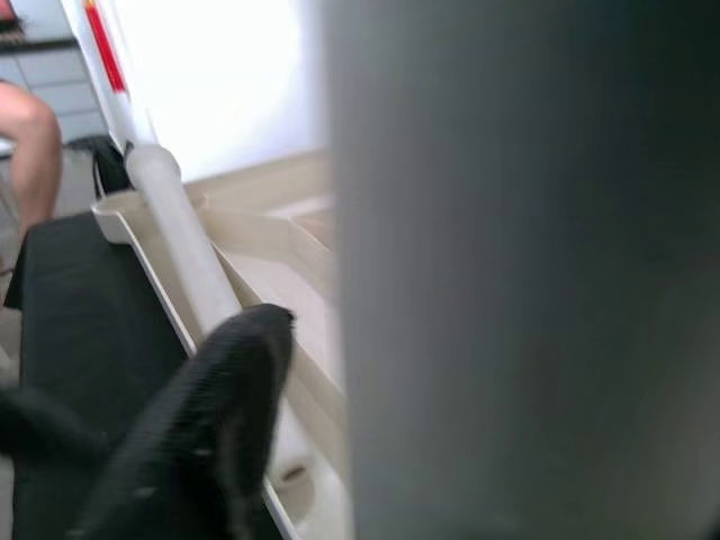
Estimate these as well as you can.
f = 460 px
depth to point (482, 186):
8.3 cm.
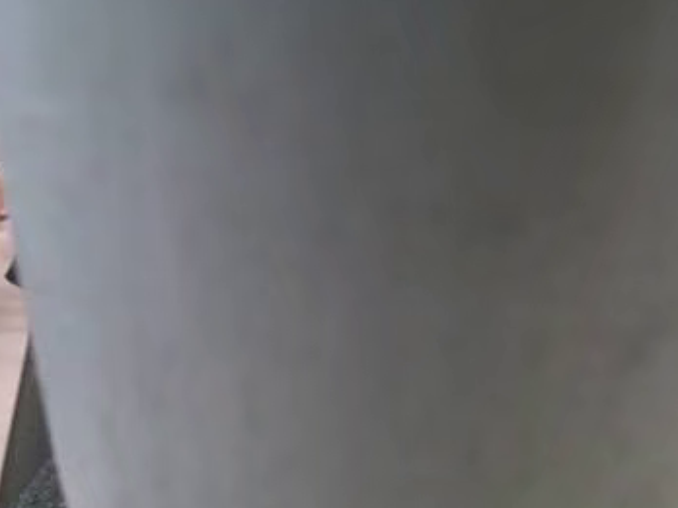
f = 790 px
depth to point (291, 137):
4.5 cm.
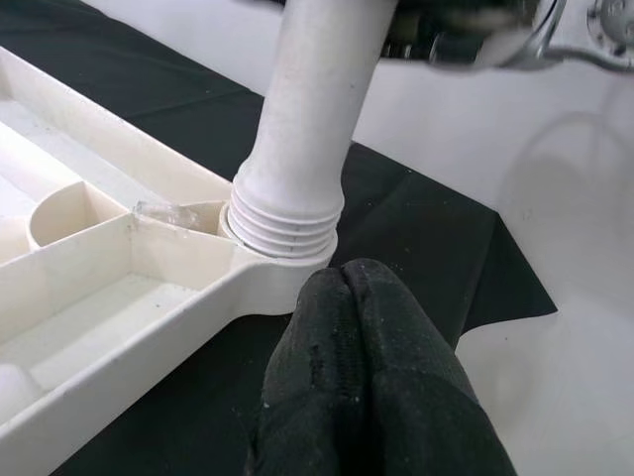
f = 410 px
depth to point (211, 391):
18.4 cm.
